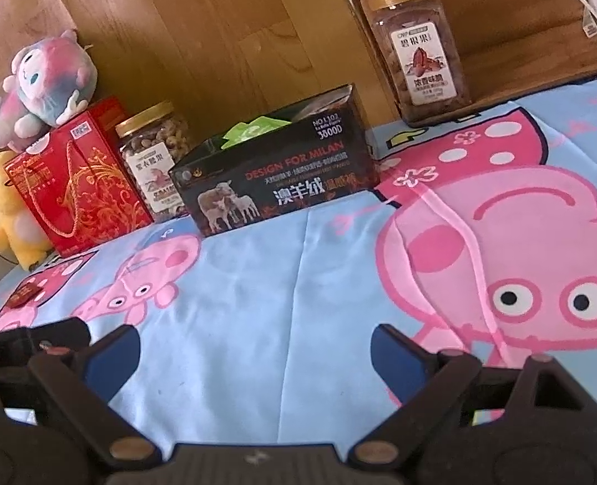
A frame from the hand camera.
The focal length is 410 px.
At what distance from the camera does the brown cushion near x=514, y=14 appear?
47.4 cm
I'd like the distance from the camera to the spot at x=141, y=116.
49.2 cm
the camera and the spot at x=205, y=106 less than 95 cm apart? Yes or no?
yes
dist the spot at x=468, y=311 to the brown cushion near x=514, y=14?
50.1 cm
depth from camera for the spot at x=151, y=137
51.0 cm
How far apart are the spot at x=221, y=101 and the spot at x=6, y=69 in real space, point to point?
42.7 cm
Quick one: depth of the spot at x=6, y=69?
57.1 cm
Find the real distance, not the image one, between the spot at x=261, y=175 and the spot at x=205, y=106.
29.1 cm
